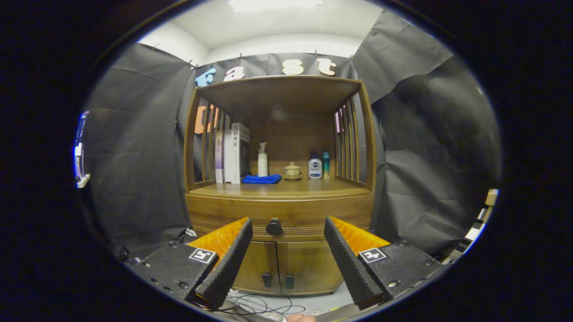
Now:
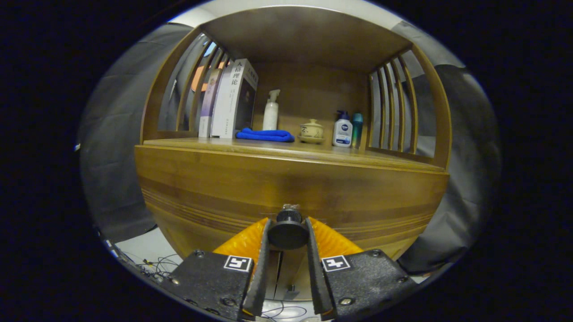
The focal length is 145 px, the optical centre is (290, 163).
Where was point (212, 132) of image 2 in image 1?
[225, 179]
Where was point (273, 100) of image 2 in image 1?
[262, 150]
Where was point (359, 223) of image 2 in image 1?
[311, 225]
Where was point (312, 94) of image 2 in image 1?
[290, 141]
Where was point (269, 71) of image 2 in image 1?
[256, 124]
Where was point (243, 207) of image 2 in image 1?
[257, 221]
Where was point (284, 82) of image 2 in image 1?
[269, 132]
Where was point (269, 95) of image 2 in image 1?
[259, 145]
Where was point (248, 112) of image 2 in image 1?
[246, 161]
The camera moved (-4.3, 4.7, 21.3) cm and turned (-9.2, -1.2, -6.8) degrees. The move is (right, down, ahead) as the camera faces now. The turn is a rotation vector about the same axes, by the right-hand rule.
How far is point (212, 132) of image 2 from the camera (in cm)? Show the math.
Same point in image 1: (225, 179)
Lens distortion: too large to triangulate
Depth by eye ≈ 33.0 cm
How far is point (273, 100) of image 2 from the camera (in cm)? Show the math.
Same point in image 1: (262, 150)
Lens distortion: too large to triangulate
Depth by eye ≈ 43.5 cm
